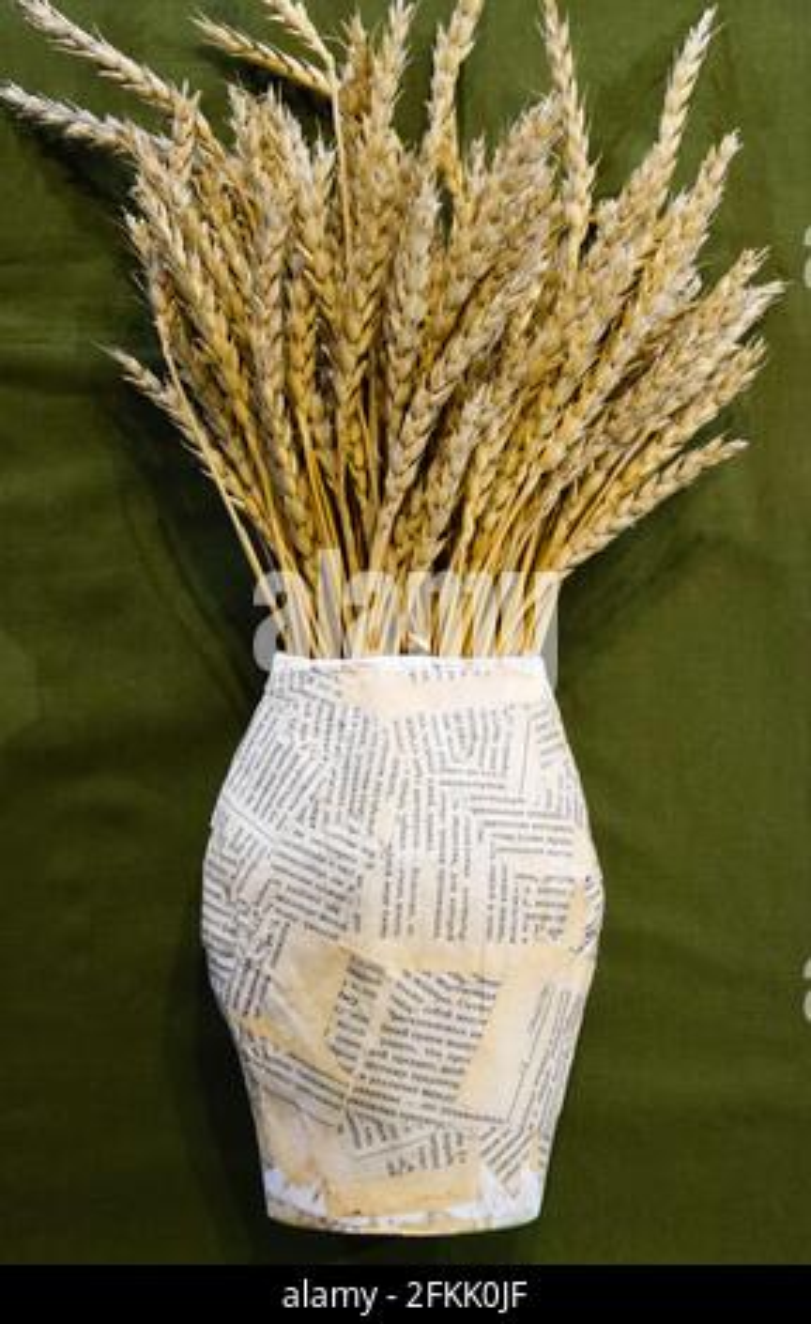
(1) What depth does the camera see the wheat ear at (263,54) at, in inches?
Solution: Around 37.7 in.
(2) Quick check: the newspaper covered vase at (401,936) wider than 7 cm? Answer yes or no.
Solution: Yes.
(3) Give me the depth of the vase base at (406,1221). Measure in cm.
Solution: Around 88.2 cm.
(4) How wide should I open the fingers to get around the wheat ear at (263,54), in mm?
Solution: Around 9 mm.
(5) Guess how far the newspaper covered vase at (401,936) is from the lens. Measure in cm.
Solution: Around 86.9 cm.
